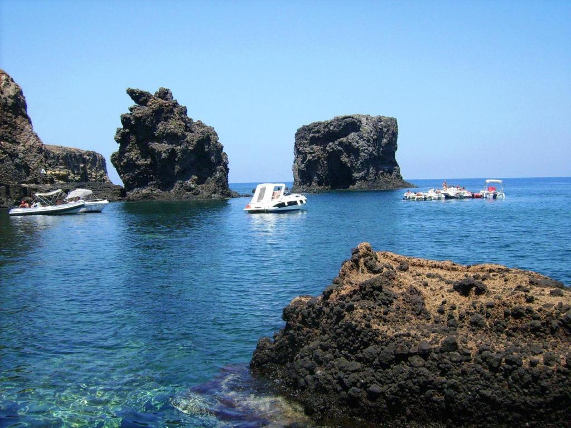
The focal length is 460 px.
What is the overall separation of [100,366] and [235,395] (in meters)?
4.29

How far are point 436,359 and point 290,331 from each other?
3.71 meters

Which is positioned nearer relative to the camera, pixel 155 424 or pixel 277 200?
pixel 155 424

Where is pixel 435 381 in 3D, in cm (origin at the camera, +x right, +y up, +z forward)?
(260, -290, 804)

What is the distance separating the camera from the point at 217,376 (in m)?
11.6

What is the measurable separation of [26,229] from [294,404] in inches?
1840

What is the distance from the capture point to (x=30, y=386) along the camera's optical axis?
1120 centimetres

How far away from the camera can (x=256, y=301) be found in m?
18.4

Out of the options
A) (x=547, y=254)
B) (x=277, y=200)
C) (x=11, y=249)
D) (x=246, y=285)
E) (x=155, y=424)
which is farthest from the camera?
(x=277, y=200)

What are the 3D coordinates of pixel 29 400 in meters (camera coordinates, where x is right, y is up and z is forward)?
(-5.76, -4.22, 10.46)

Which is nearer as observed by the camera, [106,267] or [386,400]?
[386,400]

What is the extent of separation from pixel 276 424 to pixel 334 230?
34.2m

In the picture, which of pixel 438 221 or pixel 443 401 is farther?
pixel 438 221

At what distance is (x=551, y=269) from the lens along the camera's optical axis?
21938mm

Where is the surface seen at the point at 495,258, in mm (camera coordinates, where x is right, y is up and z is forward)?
(11760, -2483, 26000)

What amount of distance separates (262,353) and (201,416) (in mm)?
2416

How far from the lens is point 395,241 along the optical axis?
34.4 metres

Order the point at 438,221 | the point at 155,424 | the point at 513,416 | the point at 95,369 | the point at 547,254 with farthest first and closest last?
the point at 438,221 > the point at 547,254 > the point at 95,369 > the point at 155,424 > the point at 513,416

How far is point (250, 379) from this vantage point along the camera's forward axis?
1118 centimetres

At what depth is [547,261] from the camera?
79.5ft

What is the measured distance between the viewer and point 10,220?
56438 millimetres

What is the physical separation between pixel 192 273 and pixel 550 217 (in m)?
41.8

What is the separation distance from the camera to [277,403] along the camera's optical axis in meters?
9.81
